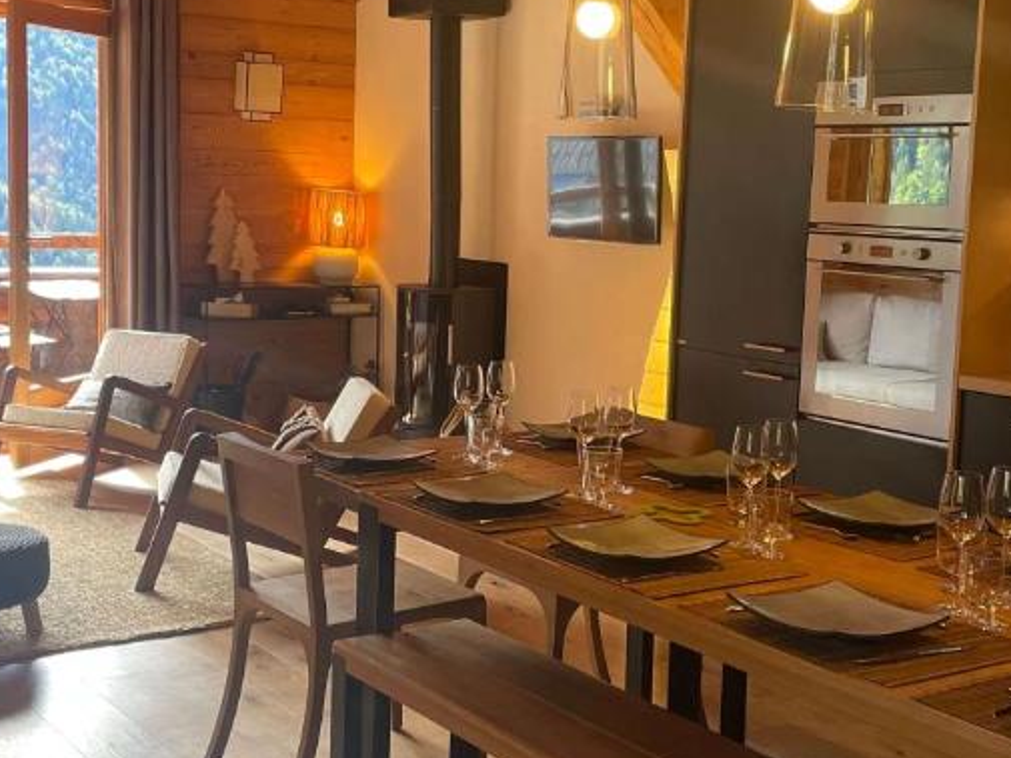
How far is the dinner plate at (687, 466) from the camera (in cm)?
338.9
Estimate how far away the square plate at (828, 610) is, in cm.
231.4
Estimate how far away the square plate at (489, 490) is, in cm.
307.0
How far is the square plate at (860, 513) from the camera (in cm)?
301.0
